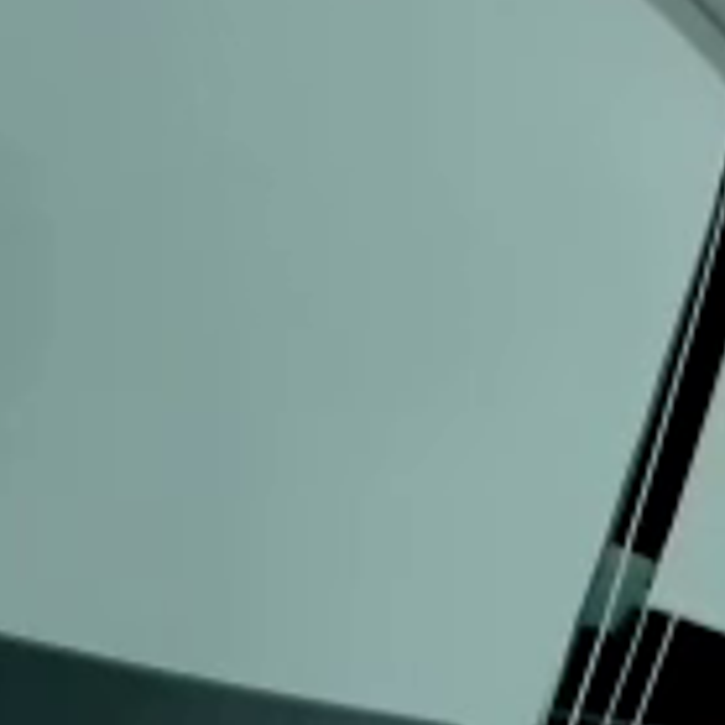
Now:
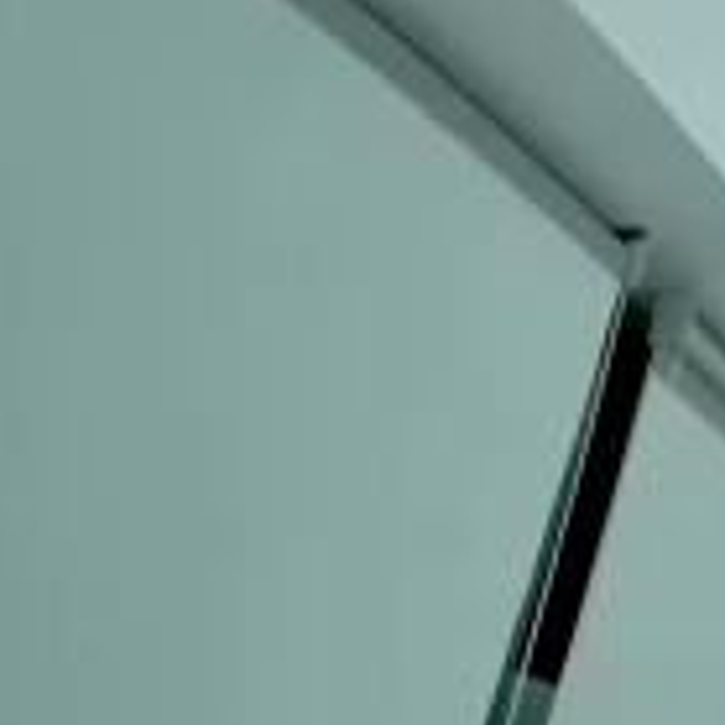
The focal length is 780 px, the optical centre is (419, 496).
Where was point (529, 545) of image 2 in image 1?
[646, 383]
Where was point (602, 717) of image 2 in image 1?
[706, 581]
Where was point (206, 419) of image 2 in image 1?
[301, 222]
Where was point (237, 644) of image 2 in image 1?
[336, 475]
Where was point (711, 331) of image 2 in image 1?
out of view
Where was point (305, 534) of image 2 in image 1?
[410, 356]
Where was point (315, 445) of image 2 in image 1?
[421, 257]
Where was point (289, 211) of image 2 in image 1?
out of view
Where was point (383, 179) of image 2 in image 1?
out of view
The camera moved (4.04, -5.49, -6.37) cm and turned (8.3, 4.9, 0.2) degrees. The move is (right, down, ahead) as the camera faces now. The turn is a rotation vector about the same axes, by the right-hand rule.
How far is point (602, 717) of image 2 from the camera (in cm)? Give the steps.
In image 1: (706, 581)
Lens distortion: too large to triangulate
Depth by eye ≈ 101.5 cm
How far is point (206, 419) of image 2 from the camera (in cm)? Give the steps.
In image 1: (301, 222)
Lens distortion: too large to triangulate
Depth by eye ≈ 62.2 cm
